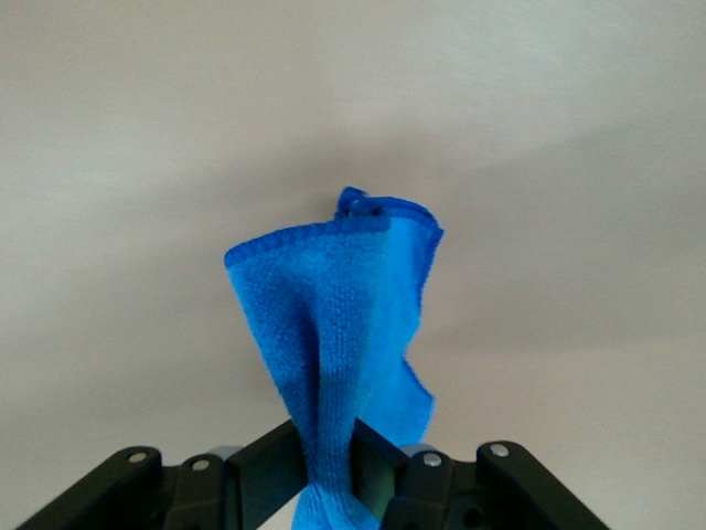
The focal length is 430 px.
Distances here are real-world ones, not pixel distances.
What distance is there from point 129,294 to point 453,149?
28.9cm

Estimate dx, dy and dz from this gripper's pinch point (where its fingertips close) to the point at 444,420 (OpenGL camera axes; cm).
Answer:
(8.6, -7.0, -19.8)

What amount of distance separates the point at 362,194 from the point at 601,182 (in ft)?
0.53

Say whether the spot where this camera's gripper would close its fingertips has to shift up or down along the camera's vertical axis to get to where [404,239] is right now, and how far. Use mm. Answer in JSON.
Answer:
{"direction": "up", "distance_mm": 75}

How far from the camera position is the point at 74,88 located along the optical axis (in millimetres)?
309

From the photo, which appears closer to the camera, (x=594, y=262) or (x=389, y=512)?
(x=389, y=512)

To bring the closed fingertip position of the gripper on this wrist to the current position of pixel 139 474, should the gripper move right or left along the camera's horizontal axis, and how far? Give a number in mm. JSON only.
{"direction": "left", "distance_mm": 40}

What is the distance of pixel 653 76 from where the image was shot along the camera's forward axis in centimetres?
25.6

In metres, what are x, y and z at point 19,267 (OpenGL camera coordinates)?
(-0.294, -0.001, -0.369)

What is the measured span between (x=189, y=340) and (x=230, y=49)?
23.5 cm

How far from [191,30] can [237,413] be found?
0.31 meters

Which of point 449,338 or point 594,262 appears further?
point 449,338

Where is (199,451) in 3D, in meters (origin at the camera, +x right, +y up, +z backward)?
(-0.152, -0.179, -0.413)

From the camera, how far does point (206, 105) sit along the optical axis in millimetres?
300

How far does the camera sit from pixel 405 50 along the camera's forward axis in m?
0.27

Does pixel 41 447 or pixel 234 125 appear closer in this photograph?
pixel 234 125

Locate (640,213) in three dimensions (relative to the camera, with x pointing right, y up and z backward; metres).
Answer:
(0.191, 0.036, -0.284)

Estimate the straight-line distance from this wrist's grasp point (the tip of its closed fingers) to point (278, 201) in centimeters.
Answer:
19.3

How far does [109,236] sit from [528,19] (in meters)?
0.34

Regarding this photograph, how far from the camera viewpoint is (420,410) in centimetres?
22.1

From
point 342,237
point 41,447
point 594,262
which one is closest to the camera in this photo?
point 342,237

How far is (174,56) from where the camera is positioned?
29.1 cm

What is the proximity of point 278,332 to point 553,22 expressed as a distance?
0.25 m

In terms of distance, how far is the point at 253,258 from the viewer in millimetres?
137

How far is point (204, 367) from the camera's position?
0.38m

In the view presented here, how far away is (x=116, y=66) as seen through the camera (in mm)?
299

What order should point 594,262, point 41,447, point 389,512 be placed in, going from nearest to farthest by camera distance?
point 389,512 < point 594,262 < point 41,447
